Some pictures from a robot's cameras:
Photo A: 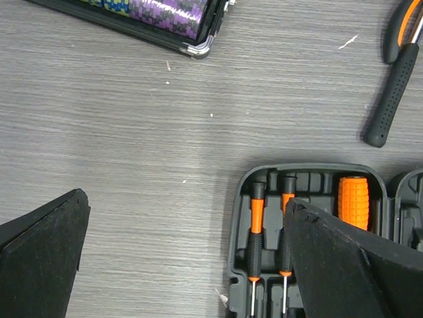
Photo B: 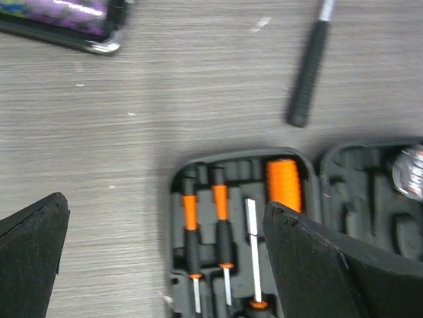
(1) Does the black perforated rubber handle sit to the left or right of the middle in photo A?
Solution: right
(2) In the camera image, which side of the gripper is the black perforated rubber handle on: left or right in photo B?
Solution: right
